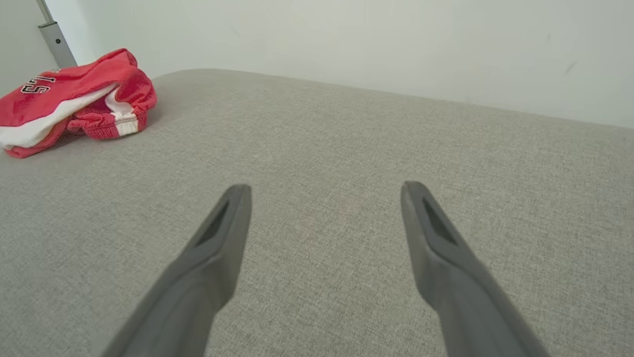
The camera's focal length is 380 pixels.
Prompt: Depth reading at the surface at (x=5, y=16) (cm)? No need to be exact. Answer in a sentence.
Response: From the lens, the surface at (x=5, y=16) is about 89 centimetres away.

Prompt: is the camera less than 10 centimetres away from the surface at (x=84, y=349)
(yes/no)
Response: No

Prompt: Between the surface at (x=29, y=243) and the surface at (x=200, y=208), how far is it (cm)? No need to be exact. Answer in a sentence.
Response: The 3D distance between the surface at (x=200, y=208) and the surface at (x=29, y=243) comes to 14 centimetres.

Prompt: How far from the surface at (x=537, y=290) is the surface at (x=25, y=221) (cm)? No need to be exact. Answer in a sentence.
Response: Measured in 3D, the distance from the surface at (x=25, y=221) to the surface at (x=537, y=290) is 38 centimetres.

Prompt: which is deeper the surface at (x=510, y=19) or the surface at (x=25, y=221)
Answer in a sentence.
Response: In terms of distance to the camera, between the surface at (x=510, y=19) and the surface at (x=25, y=221) the larger belongs to the surface at (x=510, y=19).

